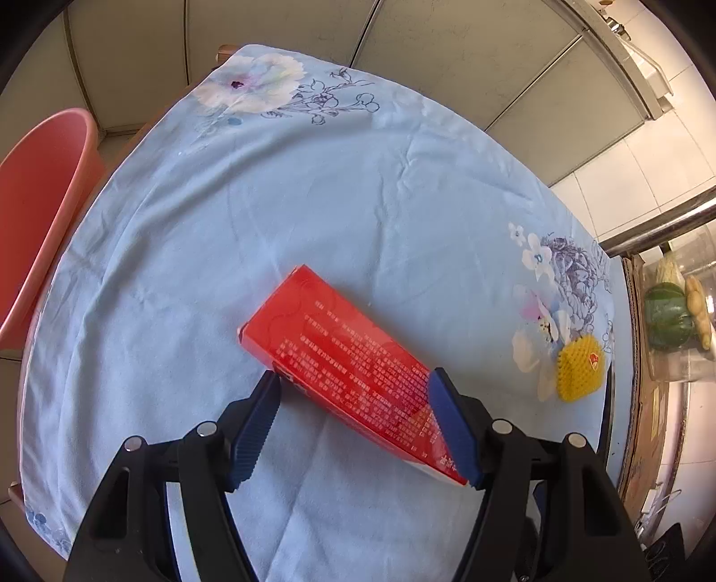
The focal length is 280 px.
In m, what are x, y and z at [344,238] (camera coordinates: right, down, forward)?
(-0.007, -0.037, 0.151)

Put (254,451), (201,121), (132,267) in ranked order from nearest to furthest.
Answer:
(254,451)
(132,267)
(201,121)

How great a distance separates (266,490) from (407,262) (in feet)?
0.489

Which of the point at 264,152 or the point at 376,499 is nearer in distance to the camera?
the point at 376,499

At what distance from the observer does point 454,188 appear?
0.187 m

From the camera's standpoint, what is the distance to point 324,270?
144 millimetres

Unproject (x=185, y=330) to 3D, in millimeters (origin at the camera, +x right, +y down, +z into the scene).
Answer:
(-83, 13, 115)

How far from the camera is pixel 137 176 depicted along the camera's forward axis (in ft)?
0.377

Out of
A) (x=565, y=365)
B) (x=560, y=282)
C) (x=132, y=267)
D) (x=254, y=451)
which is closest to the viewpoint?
(x=254, y=451)

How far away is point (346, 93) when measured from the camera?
0.168 m

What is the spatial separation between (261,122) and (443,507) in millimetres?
279

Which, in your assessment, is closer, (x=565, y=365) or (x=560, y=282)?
(x=565, y=365)

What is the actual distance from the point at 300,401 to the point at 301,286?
56mm

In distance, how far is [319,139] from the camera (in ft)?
0.522

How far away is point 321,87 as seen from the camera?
6.48 inches

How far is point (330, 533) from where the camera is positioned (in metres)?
0.112

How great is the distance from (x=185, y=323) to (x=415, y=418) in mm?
119

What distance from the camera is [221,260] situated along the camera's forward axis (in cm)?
12.8

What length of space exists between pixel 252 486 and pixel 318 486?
0.034 meters

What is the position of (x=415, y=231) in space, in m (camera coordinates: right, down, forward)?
(0.037, -0.046, 0.168)

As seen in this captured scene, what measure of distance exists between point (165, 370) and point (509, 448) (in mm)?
144

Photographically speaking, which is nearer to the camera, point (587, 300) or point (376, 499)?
point (376, 499)

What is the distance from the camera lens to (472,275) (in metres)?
0.176
